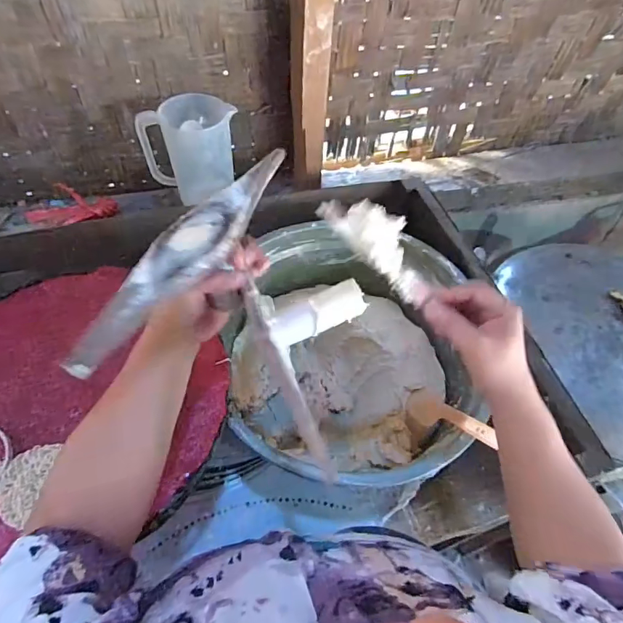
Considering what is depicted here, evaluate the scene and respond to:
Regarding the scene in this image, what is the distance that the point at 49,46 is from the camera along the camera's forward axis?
2.062 feet

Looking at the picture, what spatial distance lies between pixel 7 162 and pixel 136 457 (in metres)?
0.656

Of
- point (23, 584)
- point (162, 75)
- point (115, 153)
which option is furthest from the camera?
point (115, 153)

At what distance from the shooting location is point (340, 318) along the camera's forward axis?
387 millimetres

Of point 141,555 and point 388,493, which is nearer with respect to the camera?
point 141,555

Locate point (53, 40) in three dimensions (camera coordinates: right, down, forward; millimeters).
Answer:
(-358, -376, 621)

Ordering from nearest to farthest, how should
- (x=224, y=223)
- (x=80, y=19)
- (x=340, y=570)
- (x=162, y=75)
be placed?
(x=340, y=570), (x=224, y=223), (x=80, y=19), (x=162, y=75)

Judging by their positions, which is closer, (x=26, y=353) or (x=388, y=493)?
(x=26, y=353)

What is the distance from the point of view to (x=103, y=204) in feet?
2.635

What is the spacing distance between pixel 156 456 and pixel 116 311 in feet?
0.471

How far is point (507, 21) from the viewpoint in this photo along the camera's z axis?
30.88 inches

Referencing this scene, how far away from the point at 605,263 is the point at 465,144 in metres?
0.399

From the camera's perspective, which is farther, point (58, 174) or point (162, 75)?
point (58, 174)

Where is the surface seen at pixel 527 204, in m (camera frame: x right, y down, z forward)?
(0.499, -0.247, 1.012)

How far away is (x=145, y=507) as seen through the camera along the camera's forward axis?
38.0 cm

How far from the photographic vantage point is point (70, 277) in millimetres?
575

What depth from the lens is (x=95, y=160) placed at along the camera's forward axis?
0.796 meters

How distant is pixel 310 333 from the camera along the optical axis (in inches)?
14.90

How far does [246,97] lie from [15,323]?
1.652 feet

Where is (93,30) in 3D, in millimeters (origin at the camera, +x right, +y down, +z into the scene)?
(-303, -390, 622)

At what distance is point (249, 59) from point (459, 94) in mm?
440

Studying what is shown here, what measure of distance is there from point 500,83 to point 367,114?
284 mm

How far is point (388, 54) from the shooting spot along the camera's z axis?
0.771 m
